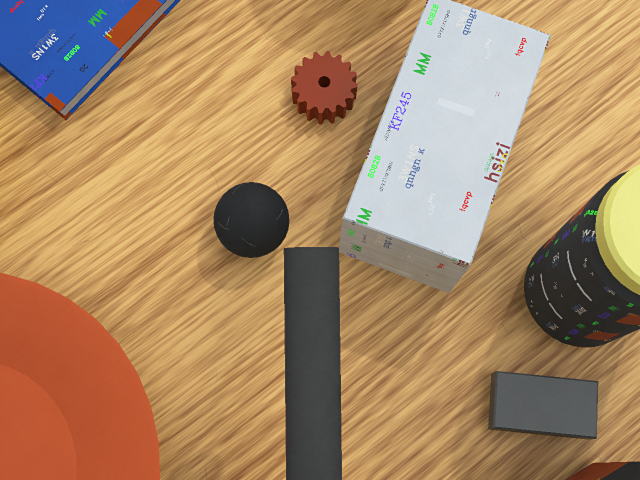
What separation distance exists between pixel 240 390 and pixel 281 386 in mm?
22

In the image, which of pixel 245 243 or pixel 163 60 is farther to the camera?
pixel 163 60

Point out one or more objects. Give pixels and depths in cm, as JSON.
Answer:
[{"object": "box", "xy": [442, 144], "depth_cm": 45.4}, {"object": "gear", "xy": [324, 87], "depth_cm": 53.6}]

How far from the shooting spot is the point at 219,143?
530 millimetres

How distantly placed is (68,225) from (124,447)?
126 millimetres

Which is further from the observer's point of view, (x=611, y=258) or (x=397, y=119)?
(x=397, y=119)

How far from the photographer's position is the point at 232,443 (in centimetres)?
49.1

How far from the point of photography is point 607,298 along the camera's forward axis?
15.66 inches

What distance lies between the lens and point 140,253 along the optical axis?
51.4 centimetres

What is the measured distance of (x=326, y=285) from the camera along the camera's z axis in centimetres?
36.7

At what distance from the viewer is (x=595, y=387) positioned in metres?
0.484

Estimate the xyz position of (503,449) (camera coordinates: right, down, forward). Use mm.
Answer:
(95, 108, 491)

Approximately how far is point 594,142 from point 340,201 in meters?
0.147

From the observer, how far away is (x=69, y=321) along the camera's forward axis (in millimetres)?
488

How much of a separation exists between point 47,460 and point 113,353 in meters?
0.064

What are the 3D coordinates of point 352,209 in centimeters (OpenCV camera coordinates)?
(1.5, -1.4, 44.6)

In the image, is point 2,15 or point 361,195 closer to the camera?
point 361,195

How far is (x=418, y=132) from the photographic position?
45.6 centimetres
